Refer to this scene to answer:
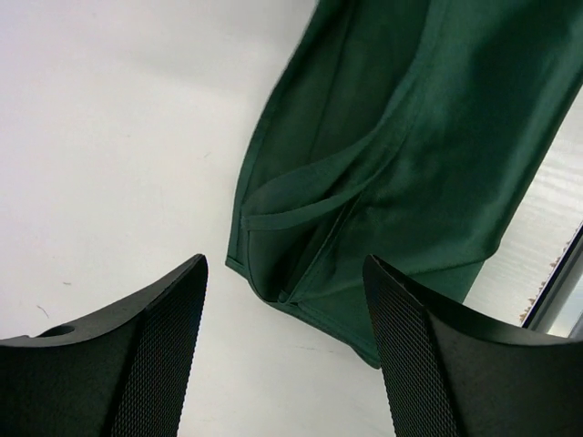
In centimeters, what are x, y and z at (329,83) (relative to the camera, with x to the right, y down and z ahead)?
(2.2, -8.0, 20.9)

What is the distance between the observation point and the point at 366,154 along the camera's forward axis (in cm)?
20.2

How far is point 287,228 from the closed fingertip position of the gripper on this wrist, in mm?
75

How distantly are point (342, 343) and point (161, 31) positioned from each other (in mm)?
253

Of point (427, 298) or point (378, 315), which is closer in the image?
point (427, 298)

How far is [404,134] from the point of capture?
19.6 centimetres

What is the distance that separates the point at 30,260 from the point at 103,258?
107 mm

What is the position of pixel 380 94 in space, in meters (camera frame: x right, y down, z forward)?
(0.049, -0.070, 0.198)

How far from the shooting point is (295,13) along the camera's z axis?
0.707 ft

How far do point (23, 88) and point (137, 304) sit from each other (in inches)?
13.59

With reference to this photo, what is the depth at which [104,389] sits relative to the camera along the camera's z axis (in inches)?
2.57

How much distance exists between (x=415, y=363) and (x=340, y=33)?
0.597ft

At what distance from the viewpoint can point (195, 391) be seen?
28.7cm

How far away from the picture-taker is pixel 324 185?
0.693 feet

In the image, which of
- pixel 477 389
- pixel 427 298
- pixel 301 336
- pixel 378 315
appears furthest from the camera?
pixel 301 336

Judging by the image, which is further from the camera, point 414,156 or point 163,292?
point 414,156

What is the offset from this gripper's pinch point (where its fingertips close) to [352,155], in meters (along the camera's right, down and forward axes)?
(0.038, -0.055, 0.053)

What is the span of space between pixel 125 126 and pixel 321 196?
0.175 metres

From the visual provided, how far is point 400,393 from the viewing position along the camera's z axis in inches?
4.02

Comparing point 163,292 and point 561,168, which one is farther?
point 561,168

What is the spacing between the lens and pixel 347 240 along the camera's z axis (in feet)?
0.713

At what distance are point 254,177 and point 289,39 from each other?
0.088 meters

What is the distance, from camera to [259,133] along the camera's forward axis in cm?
22.9

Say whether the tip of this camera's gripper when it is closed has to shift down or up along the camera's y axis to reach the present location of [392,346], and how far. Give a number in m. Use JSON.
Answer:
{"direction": "down", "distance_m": 0.021}

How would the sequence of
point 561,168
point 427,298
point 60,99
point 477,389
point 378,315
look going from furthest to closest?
point 60,99 > point 561,168 > point 378,315 > point 427,298 > point 477,389

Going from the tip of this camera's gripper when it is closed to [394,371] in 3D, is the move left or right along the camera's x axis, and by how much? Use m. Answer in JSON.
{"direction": "right", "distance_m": 0.034}

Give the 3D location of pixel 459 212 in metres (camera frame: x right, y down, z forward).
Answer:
(0.089, -0.004, 0.190)
